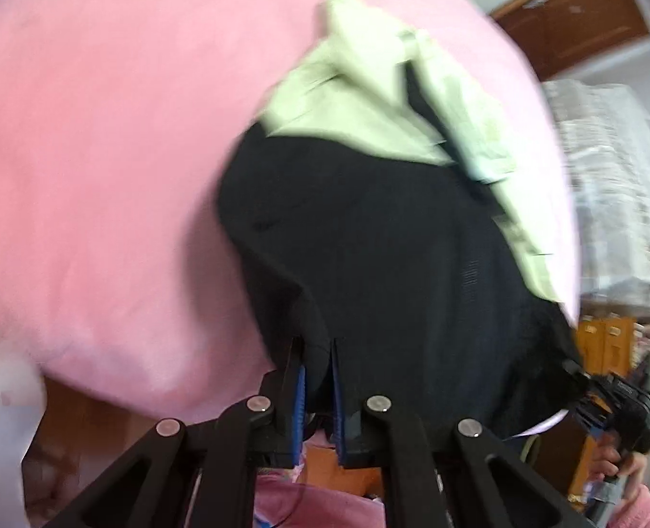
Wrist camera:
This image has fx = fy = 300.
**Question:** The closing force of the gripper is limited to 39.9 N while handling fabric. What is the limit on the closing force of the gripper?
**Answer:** 39.9 N

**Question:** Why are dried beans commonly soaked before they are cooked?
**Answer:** Soaking softens dried beans and shortens their cooking time.

**Question:** what is distance of the pink plush blanket @ 91,171 to the camera
[mm] Just the number.
**Answer:** 165

**Question:** I'd like the distance from the camera to the point at 83,269. [mm] Just the number.
**Answer:** 155

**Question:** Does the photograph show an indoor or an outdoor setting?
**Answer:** Indoors

**Question:** What is the depth value of the point at 217,295? [mm] Just the number.
**Answer:** 205

**Question:** Tell me the distance from the viewpoint to the point at 197,445. [mm] Just the number.
**Answer:** 61

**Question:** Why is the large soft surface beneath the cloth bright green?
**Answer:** The large soft surface is not bright green; it is pink.

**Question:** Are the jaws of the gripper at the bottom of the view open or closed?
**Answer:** Slightly open

